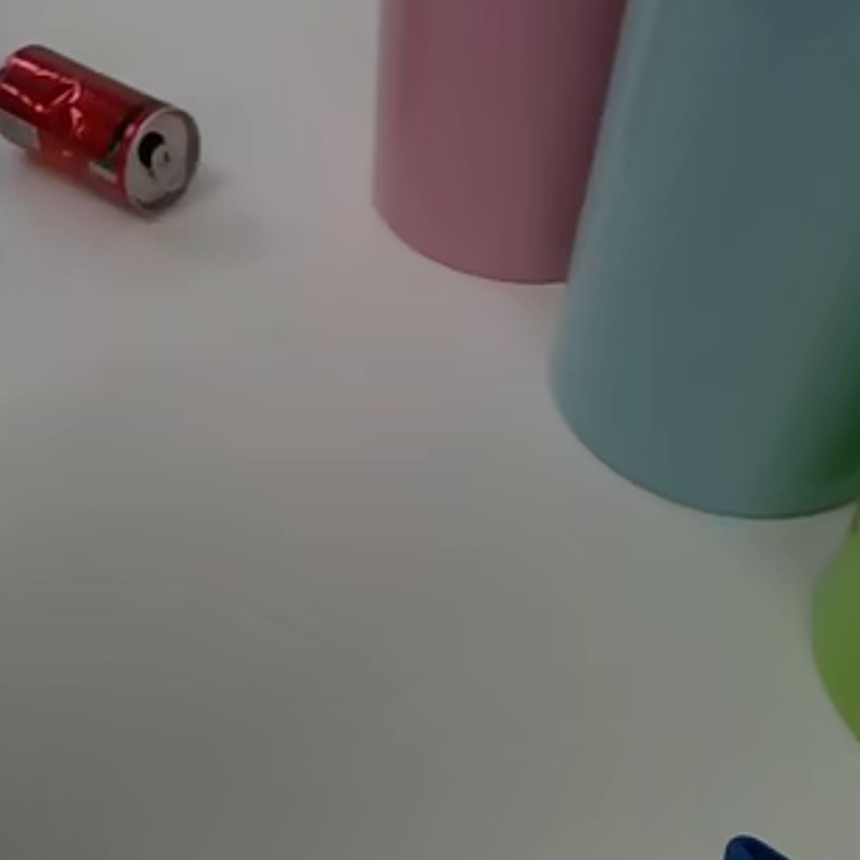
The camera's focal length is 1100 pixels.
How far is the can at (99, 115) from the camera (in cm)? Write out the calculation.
True size ~ 5.1 cm
Edge pixels: (69, 177), (116, 82)
Size in the image = sqrt((116 - 69)**2 + (177 - 82)**2) = 106 px
Depth = focal length * true size / size in the image = 1100 * 5.1 / 106 = 52.9 cm
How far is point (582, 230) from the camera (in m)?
0.417
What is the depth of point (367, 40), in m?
0.673
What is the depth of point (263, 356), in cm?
48.6
